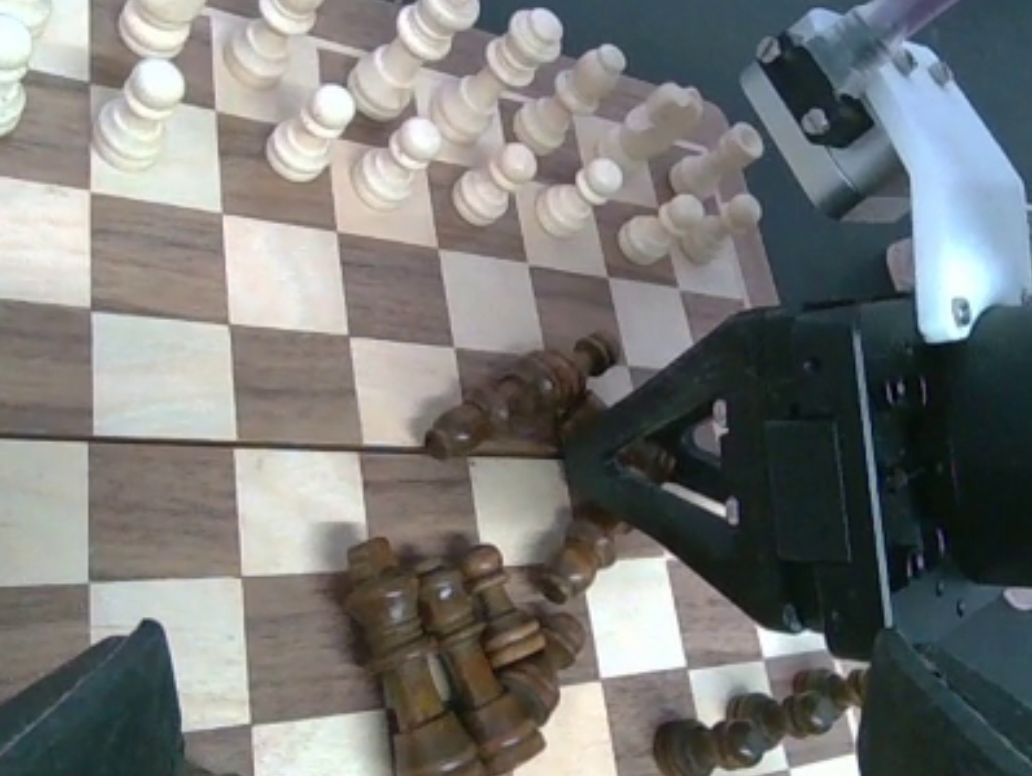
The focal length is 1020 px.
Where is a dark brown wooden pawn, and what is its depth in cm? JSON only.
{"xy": [499, 725], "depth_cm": 21.8}
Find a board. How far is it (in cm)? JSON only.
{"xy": [94, 400], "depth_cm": 20.9}
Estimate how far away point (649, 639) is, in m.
0.27
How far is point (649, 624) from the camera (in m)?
0.27
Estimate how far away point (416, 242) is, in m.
0.28
